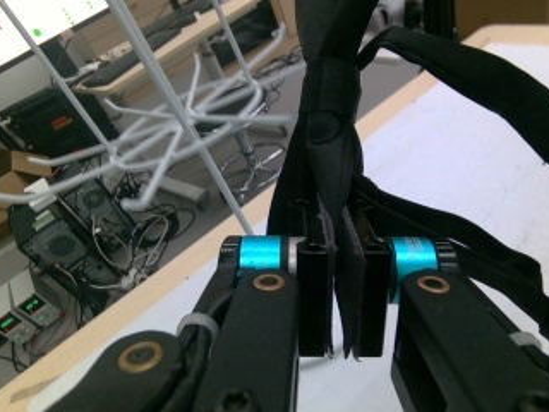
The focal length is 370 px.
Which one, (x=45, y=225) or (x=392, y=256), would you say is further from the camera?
(x=45, y=225)

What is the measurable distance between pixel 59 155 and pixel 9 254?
2.406ft

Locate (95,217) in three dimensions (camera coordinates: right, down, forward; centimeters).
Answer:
(-75.9, 4.7, 161.5)

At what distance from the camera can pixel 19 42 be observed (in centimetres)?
134.1

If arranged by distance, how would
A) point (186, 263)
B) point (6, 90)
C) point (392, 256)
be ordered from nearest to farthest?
point (392, 256) → point (186, 263) → point (6, 90)

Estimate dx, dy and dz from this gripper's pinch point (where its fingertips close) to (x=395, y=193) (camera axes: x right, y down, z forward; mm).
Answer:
(123, -22, 304)

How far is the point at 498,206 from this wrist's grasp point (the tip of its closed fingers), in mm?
313

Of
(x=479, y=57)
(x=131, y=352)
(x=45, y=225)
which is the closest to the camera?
(x=131, y=352)

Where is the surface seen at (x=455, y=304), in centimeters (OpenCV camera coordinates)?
(3.1, 1.7, 6.2)

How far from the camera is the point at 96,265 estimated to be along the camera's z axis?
4.912 feet

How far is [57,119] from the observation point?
2460 millimetres

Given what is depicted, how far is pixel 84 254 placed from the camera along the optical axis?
145.5 cm

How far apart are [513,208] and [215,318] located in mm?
364

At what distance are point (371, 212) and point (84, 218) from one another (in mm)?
1701

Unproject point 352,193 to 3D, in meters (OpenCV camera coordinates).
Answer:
(0.020, -0.003, 0.095)

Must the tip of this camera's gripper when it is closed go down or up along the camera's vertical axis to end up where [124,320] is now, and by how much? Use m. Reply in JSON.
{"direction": "down", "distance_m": 0.125}

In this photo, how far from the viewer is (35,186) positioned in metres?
1.555

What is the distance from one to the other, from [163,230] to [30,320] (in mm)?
606

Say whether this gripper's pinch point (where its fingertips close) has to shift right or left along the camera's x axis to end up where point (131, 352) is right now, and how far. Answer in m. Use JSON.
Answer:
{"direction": "left", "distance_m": 0.036}

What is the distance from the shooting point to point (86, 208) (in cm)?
158.5

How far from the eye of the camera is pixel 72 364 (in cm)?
42.0

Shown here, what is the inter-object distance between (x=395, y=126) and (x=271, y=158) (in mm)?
1392

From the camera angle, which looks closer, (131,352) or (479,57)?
(131,352)

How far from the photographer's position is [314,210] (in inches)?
3.64

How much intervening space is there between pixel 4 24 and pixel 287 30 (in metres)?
1.996

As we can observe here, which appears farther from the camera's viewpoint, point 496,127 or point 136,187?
point 136,187

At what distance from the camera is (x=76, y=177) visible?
1.557m
